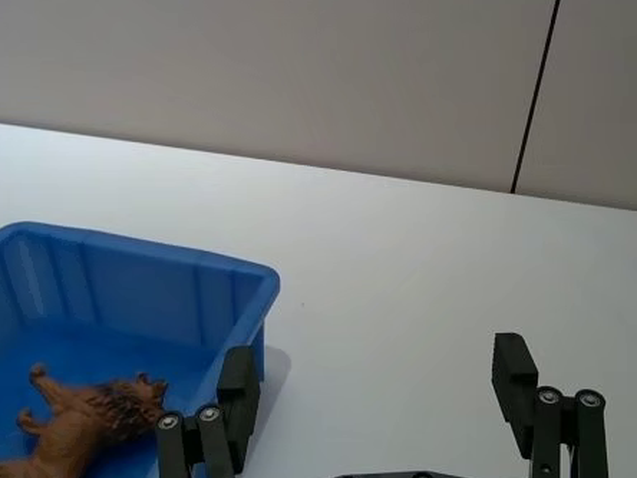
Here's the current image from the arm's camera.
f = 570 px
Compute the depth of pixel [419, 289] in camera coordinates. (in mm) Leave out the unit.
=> 442
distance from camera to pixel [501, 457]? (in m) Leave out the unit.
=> 0.320
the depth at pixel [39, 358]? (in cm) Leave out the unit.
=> 36.7
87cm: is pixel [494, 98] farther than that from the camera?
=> no
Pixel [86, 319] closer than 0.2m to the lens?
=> no
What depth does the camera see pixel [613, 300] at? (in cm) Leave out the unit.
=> 43.7
